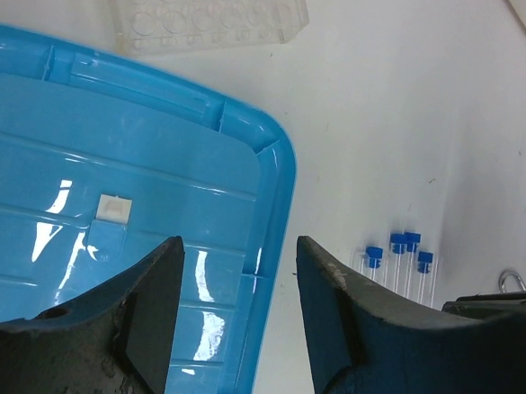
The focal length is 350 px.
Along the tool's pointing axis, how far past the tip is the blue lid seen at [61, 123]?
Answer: Counting only the direction the gripper points, the blue lid seen at [61, 123] is ahead of the jaw tips by 0.095 meters.
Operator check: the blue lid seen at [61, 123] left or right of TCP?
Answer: From the hand's current position, the blue lid seen at [61, 123] is to the left.
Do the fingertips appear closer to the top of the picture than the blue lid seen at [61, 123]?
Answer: No.
